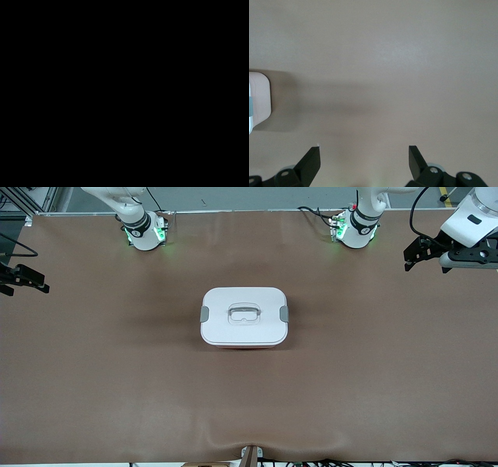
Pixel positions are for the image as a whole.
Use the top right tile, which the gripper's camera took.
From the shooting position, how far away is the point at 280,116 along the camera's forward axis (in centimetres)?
62.8

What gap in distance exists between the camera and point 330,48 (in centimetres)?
57.3

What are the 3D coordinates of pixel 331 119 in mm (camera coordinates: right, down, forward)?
(-178, 104, 627)

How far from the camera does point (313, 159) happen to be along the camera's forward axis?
5.23 inches

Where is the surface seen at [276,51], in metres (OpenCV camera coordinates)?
(-0.382, -0.165, 0.578)

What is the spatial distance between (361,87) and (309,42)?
26.3 centimetres

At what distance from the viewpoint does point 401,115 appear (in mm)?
619

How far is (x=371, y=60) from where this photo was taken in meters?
0.580

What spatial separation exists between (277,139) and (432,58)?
2.384 feet

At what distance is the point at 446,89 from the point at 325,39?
511 millimetres

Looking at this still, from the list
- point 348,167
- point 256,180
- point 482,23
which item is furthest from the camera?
point 348,167

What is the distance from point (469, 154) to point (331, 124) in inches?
23.89

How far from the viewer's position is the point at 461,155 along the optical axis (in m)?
0.648

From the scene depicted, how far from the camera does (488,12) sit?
1.770ft

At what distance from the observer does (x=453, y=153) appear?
64.7 centimetres

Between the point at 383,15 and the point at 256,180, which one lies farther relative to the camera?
the point at 383,15

